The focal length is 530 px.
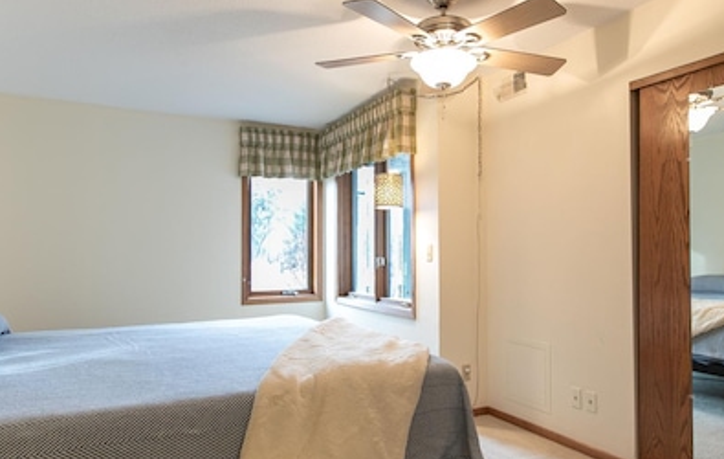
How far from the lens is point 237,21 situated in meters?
2.69

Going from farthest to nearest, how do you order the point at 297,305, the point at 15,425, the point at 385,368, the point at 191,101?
the point at 297,305
the point at 191,101
the point at 385,368
the point at 15,425

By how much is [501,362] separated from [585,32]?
6.73 ft

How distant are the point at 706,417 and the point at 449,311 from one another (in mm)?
1567

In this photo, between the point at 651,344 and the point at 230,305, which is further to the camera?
the point at 230,305

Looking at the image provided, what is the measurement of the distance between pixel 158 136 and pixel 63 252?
3.81ft

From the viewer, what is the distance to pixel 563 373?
114 inches

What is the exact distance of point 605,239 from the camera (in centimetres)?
267

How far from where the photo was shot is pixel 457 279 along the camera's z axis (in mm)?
3465

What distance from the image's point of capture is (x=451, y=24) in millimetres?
2170

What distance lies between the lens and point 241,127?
15.5 feet

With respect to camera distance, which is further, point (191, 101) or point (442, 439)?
point (191, 101)

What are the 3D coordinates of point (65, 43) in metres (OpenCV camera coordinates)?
(-1.63, -1.03, 3.07)

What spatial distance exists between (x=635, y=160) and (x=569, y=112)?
1.70ft

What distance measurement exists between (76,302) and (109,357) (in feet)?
7.90

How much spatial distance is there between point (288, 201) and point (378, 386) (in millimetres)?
3518

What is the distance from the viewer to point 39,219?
13.7 feet

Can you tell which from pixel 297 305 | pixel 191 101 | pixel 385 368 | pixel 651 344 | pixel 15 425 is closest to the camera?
pixel 15 425

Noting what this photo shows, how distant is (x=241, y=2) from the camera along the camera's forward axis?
8.20 ft

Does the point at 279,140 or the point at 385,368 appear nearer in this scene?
the point at 385,368

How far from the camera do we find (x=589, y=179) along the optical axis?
2.78 meters

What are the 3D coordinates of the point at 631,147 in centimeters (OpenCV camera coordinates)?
(135, -41, 255)

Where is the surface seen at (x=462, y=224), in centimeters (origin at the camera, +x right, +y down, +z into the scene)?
(69, -3, 351)
